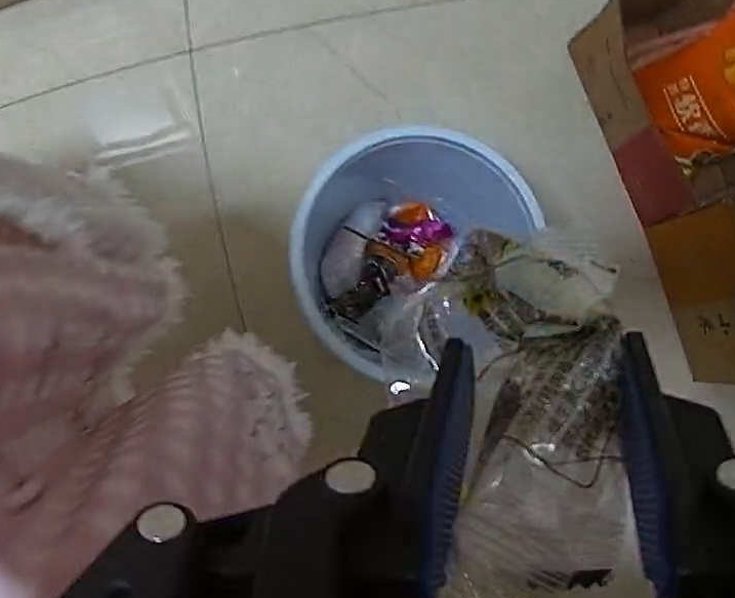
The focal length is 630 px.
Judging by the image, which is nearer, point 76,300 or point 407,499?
point 407,499

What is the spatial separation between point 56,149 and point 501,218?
635 millimetres

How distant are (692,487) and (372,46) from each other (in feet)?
2.88

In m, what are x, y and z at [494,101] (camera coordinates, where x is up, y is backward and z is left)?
(0.288, -0.875, -0.180)

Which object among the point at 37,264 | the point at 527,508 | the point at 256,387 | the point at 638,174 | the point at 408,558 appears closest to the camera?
the point at 408,558

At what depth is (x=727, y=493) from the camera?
0.225 feet

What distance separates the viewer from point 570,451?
0.11 m

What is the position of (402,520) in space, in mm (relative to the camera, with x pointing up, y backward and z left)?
(-29, -80, -3)

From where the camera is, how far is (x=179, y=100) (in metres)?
0.84

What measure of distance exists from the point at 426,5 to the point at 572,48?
23.4 cm

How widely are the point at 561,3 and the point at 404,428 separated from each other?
973 mm

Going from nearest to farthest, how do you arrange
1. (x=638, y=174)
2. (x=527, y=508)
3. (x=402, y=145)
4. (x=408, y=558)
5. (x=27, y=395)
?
(x=408, y=558), (x=527, y=508), (x=27, y=395), (x=402, y=145), (x=638, y=174)

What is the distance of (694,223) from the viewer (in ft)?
2.36

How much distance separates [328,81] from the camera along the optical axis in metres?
0.85

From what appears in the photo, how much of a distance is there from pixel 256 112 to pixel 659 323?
665 mm

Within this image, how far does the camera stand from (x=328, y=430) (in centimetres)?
83.5

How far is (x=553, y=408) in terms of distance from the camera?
116 millimetres

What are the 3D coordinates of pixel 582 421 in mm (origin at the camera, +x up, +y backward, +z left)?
(-24, -113, -39)

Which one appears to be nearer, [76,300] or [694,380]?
[76,300]

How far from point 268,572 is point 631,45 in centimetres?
94.8

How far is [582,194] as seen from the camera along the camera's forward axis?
880 mm

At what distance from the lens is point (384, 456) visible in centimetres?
9.3

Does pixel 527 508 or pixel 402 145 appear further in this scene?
pixel 402 145
